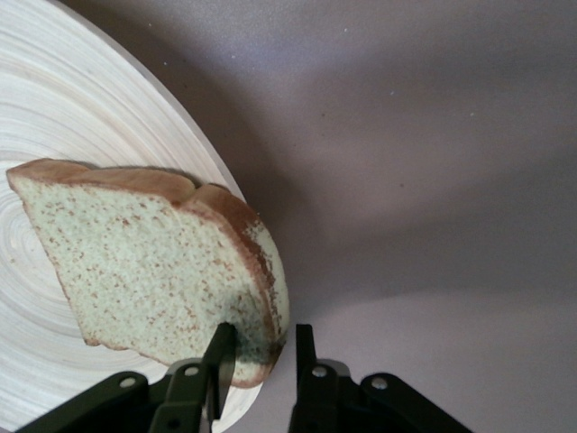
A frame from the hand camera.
From the lens, the plate near [82, 118] is about 160 mm away.
How much farther pixel [202, 116] is than pixel [307, 39] from the camera: 23 mm.
Measured from the camera, the bread near [145, 271] is 162 mm away.
In this image, the depth of pixel [493, 310] is roughly 191 mm.
